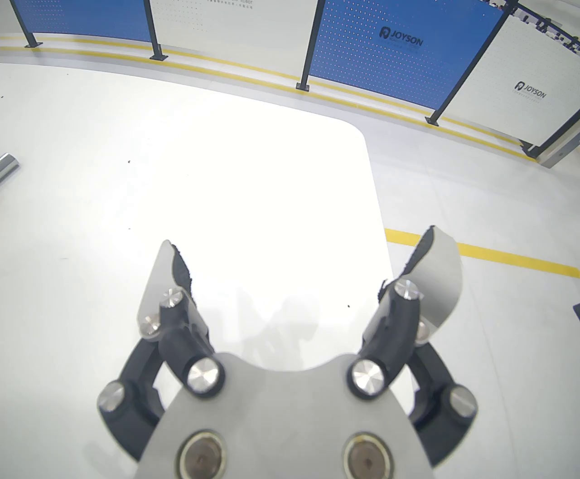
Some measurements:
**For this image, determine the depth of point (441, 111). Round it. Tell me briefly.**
230cm, roughly.

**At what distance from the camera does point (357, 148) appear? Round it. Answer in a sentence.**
It's about 39cm away.

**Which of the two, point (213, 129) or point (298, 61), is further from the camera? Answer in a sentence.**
I think point (298, 61).

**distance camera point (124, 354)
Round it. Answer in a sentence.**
Its depth is about 17cm.

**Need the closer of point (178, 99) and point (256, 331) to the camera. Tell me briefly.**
Point (256, 331), by the look of it.

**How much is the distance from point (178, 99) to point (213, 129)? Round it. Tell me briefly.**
Straight line: 11cm.

